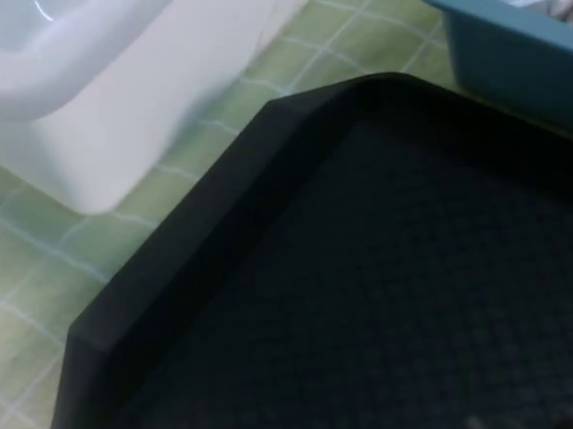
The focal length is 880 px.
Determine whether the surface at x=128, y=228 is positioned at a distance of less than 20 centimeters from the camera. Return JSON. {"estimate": false}
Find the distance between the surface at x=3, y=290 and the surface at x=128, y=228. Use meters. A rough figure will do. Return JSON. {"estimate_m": 0.07}
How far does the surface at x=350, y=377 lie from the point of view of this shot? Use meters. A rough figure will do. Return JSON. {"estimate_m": 0.43}
